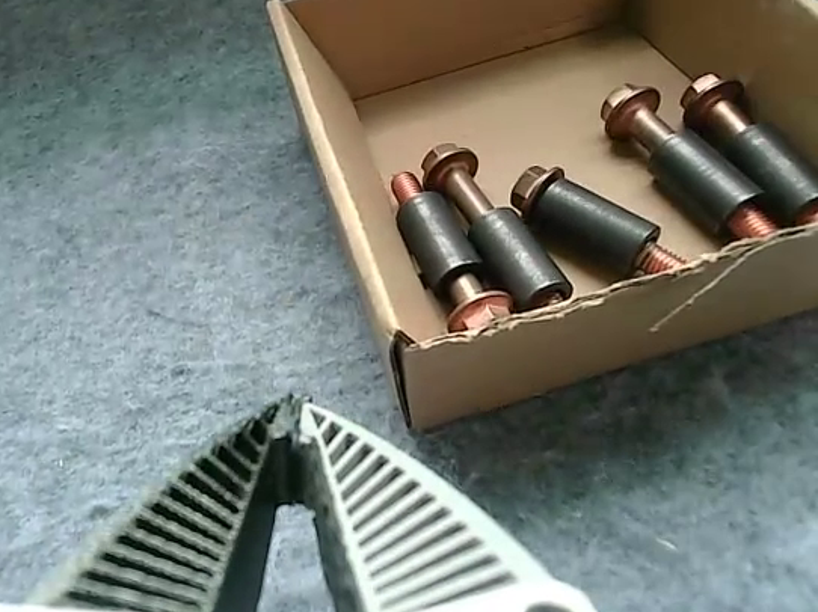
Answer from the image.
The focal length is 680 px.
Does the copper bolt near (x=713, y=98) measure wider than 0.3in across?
yes
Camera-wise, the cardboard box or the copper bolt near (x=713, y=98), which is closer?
the copper bolt
